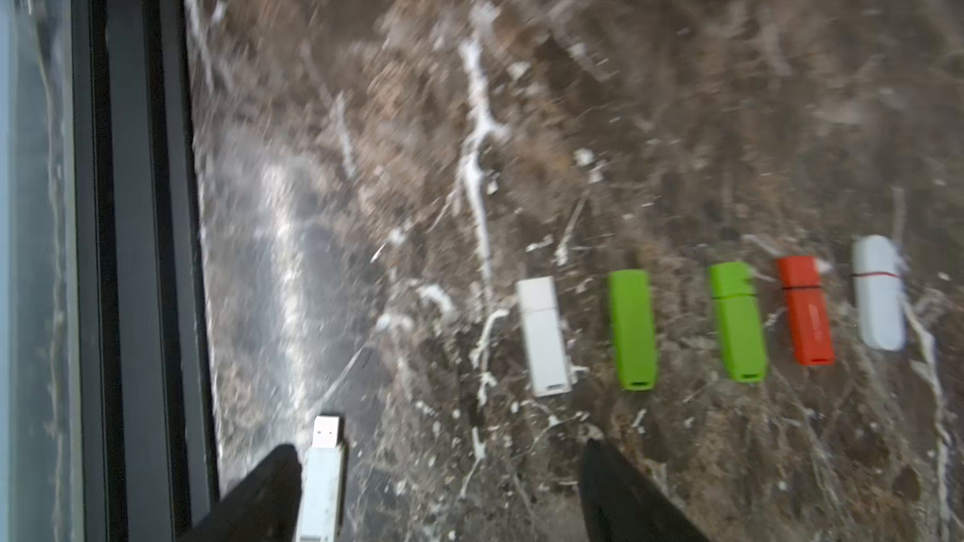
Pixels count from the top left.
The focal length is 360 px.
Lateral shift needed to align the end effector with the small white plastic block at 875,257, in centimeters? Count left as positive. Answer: -24.3
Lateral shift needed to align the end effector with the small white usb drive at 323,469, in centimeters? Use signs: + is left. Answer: 5.9
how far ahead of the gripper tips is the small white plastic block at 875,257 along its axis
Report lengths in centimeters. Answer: 12.2
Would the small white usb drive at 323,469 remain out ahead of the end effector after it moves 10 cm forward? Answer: no
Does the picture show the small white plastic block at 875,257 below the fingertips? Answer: no
